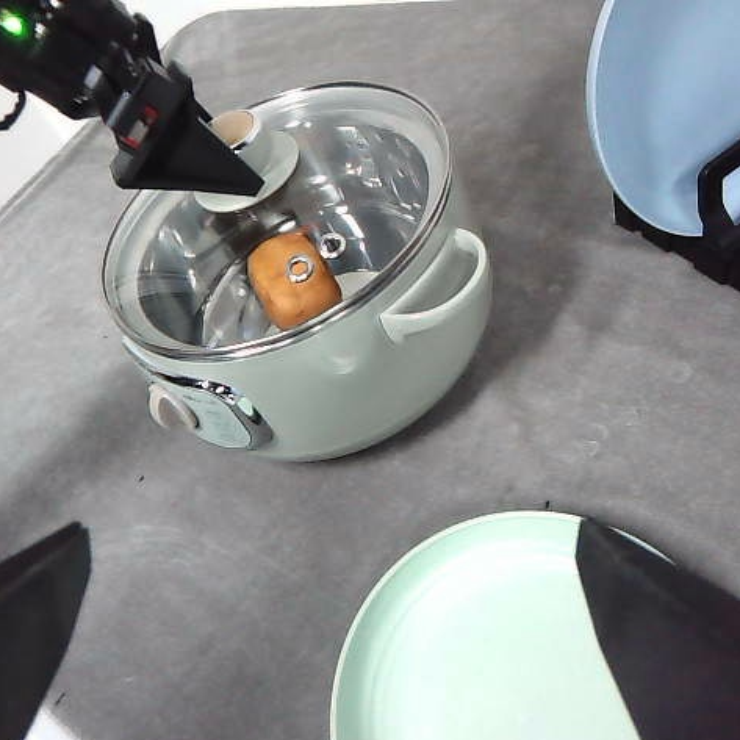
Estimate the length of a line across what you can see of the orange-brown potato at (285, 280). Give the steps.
Actual size ≈ 5.1 cm
Endpoints: (257, 295), (324, 261)
Size in the image = √((324 - 257)² + (295 - 261)²) = 75 px
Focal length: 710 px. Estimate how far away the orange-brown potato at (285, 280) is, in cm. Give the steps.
Depth = focal length · actual size / size in the image = 710 · 5.1 / 75 = 48.3 cm
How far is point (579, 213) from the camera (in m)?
0.540
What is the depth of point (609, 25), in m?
0.395
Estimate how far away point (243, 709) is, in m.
0.408
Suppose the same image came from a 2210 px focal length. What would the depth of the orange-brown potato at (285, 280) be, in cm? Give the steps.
Depth = focal length · actual size / size in the image = 2210 · 5.1 / 75 = 150.3 cm
